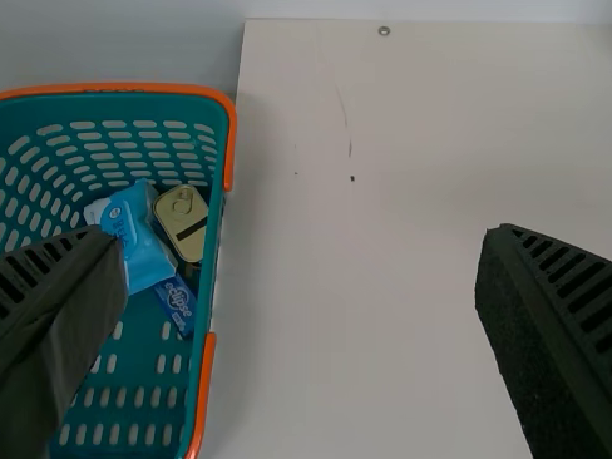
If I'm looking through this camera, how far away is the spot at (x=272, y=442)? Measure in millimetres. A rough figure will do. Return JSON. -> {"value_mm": 403}
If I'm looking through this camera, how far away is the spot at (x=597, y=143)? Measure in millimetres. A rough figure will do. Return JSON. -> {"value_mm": 502}
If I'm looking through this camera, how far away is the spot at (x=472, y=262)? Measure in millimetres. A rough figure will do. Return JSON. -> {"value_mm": 455}
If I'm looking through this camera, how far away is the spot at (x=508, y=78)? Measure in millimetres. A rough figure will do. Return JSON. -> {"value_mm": 541}
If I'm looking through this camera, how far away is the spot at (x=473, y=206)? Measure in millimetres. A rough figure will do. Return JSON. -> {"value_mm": 478}
